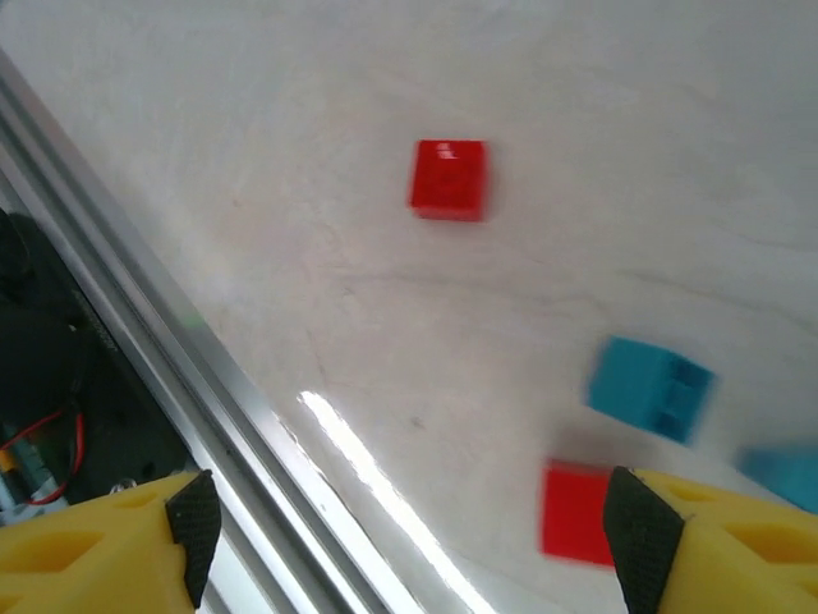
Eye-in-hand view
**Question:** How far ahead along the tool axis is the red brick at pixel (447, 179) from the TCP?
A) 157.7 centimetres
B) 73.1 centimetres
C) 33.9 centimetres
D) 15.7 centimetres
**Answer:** D

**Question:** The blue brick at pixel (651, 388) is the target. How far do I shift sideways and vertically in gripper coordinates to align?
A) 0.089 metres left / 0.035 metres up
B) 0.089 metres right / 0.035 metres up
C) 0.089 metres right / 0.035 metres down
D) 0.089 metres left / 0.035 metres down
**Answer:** C

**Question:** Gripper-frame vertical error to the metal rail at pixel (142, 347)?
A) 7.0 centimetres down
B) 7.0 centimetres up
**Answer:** A

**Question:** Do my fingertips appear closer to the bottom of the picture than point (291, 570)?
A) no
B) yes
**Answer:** A

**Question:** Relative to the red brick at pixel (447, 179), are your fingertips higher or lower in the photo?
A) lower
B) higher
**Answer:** A

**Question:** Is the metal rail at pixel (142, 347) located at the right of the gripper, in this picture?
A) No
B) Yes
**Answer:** A

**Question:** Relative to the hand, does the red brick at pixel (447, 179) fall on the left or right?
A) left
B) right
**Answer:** B

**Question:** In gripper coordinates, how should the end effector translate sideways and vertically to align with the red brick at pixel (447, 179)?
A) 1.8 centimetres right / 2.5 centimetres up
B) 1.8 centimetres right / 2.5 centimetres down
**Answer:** A

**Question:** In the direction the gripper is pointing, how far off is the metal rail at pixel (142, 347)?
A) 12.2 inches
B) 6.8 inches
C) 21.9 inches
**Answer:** B

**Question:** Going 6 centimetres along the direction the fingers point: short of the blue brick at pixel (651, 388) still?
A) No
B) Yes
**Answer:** B

